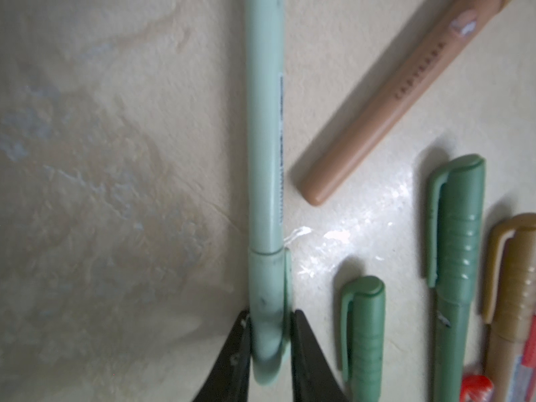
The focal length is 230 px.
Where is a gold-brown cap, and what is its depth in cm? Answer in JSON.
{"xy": [519, 236], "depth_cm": 9.3}
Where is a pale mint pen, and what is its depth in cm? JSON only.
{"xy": [268, 257], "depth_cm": 7.2}
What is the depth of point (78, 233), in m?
0.071
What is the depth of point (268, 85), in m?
0.061
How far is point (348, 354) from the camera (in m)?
0.100
